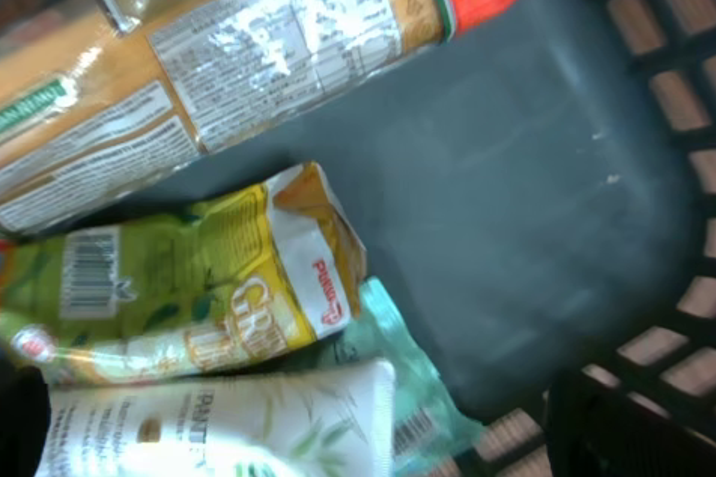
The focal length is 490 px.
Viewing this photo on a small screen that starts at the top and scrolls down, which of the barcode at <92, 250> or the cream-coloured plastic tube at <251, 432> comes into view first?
The barcode.

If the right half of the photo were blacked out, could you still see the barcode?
Yes.

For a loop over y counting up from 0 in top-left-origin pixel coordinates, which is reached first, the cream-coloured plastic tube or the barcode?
The barcode.

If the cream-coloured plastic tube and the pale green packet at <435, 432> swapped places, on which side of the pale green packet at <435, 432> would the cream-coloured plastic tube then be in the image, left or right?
Right.

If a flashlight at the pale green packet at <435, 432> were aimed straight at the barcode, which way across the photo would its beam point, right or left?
Left.

